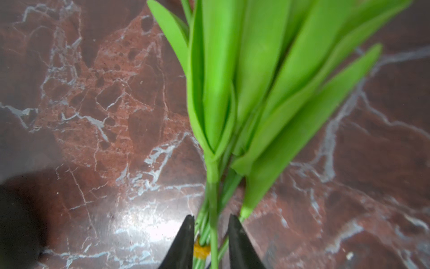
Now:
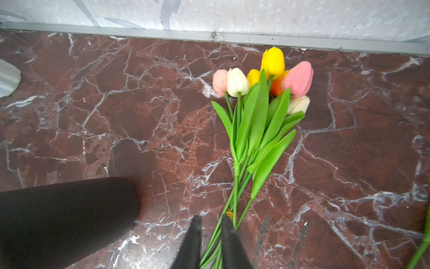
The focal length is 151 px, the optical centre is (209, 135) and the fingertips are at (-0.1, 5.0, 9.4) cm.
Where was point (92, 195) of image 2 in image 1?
out of view
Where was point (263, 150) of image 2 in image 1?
[277, 114]
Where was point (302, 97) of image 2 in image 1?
out of view
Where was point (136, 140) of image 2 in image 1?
[14, 108]
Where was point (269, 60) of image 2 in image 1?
out of view
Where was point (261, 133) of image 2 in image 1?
[270, 69]
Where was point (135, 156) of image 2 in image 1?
[20, 141]
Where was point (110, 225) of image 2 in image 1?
out of view
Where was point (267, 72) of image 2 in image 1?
out of view
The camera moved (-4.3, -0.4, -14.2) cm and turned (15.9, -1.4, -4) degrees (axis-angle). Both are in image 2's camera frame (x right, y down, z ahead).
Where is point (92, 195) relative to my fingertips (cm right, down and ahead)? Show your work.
Same point in image 1: out of view, so can't triangulate
Depth ≈ 19.9 cm
Right of the camera ≈ -15.4 cm
Down from the camera ≈ 7.3 cm
Offset = (right, down, depth) - fingertips = (-15.4, 7.3, 19.9) - (-0.1, 5.0, 9.4) = (-15.3, 2.3, 10.5) cm
Between the fingers? no
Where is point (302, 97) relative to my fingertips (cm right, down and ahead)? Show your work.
Same point in image 1: out of view, so can't triangulate
Depth ≈ 22.2 cm
Right of the camera ≈ 13.7 cm
Down from the camera ≈ -5.3 cm
Offset = (right, down, depth) - fingertips = (13.7, -5.3, 22.2) - (-0.1, 5.0, 9.4) = (13.8, -10.3, 12.8) cm
Between the fingers? no
